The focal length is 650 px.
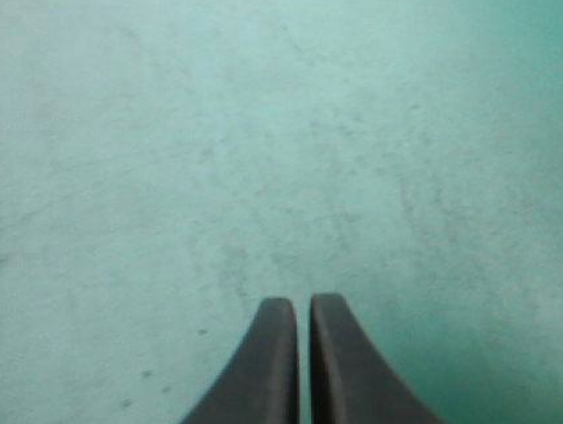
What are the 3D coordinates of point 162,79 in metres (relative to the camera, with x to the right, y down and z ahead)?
(-0.064, -0.072, 0.352)

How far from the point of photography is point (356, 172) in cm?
37.9

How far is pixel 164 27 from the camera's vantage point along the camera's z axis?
37.0 cm

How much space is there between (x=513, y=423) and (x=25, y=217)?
0.841 feet

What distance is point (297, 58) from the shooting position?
15.74 inches

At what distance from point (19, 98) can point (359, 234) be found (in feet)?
0.613

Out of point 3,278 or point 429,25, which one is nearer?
point 3,278

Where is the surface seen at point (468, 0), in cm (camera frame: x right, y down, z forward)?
(13.5, -15.3, 46.3)

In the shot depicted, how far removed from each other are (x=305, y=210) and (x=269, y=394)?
0.883 feet

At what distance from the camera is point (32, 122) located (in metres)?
0.309

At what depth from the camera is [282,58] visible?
0.395 meters

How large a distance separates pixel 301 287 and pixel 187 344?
67 millimetres

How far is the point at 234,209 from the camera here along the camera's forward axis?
334 millimetres

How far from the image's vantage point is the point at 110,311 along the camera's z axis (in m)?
0.284

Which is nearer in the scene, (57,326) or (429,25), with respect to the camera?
(57,326)

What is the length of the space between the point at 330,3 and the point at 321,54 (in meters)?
0.049

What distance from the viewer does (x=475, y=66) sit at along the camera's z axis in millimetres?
438

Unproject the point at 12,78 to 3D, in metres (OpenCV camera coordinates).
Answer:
(-0.129, -0.064, 0.315)

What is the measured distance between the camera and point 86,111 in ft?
1.062

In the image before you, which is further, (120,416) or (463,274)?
(463,274)

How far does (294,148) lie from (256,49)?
70 mm
